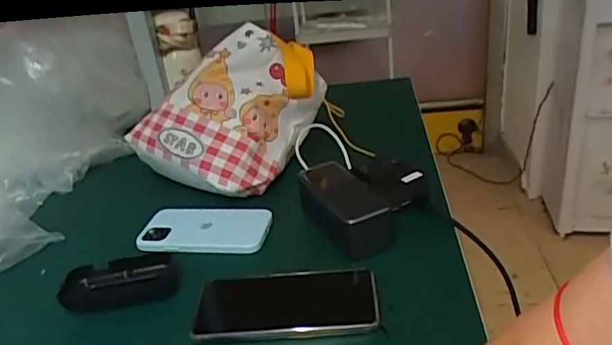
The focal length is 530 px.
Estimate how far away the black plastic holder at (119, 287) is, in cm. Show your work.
Edges: (56, 297), (182, 272)
Actual size ≈ 13.1 cm
Size in the image = √((182 − 56)² + (297 − 272)²) = 128 px
Depth = focal length × actual size / size in the image = 530 × 13.1 / 128 = 54.2 cm
